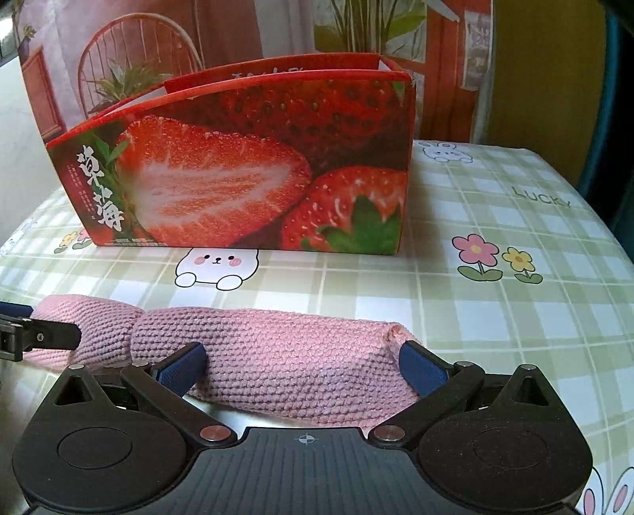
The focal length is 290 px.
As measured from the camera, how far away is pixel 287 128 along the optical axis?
0.155 m

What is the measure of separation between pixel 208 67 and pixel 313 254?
1.521 ft

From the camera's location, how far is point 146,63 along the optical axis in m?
0.424

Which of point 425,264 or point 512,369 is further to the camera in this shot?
point 425,264

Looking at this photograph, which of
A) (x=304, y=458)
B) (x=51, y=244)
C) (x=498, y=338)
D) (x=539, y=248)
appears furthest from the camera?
(x=51, y=244)

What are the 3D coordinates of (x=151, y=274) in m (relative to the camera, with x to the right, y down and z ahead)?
(-0.127, -0.001, 0.230)

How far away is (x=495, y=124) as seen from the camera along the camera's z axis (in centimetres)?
39.1

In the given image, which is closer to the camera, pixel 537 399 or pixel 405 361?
pixel 537 399

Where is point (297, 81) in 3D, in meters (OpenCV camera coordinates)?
(-0.002, -0.103, 0.133)

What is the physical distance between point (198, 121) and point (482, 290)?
220mm

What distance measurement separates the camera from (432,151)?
35.1 centimetres

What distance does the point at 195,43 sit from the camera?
1.288ft

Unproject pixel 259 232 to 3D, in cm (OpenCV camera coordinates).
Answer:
(-3.1, -3.2, 21.8)

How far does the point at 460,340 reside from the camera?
0.513 ft

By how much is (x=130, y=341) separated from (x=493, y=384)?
16.7 cm

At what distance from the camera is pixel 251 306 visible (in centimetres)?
19.6

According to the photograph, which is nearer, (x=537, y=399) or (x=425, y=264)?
(x=537, y=399)

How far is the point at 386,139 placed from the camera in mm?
149

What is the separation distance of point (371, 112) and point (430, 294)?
0.120 meters

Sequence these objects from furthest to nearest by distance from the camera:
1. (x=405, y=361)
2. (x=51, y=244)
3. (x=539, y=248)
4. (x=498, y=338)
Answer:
(x=51, y=244) → (x=539, y=248) → (x=498, y=338) → (x=405, y=361)

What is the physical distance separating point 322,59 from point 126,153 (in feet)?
0.839

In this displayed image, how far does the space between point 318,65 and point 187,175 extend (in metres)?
0.237

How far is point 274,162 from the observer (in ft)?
0.569
